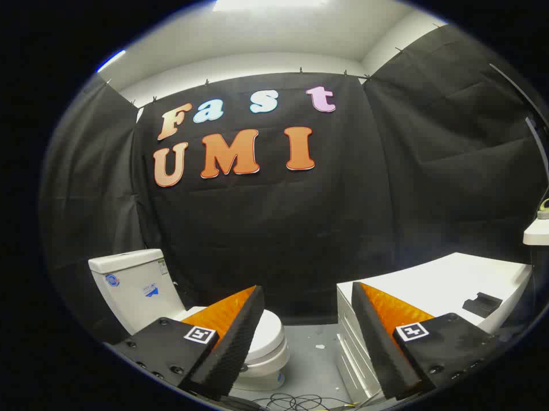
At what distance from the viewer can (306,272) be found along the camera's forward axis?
3.931 feet

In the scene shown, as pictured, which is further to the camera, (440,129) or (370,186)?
(370,186)

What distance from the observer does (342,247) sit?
3.807 feet

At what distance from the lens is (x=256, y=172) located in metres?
1.216

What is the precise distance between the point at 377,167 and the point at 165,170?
5.349 ft

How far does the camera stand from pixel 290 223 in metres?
1.198

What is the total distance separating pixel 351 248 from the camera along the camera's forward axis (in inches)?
45.31

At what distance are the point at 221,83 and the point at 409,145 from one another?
1672 millimetres

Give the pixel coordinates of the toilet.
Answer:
[258,354]

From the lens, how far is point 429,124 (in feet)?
2.298

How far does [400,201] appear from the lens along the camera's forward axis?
1.016 metres

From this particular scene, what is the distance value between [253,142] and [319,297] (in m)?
1.376

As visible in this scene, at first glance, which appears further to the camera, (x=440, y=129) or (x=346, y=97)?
(x=346, y=97)

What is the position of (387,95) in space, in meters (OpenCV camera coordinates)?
(0.817, -1.013, 0.974)

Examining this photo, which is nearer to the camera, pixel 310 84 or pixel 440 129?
pixel 440 129

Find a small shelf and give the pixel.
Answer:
[548,233]

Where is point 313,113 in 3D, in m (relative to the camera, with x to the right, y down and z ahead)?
(0.254, -0.795, 1.192)

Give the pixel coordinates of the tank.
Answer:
[132,283]

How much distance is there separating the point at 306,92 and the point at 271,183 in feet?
2.998

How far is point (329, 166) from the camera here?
1.170 meters
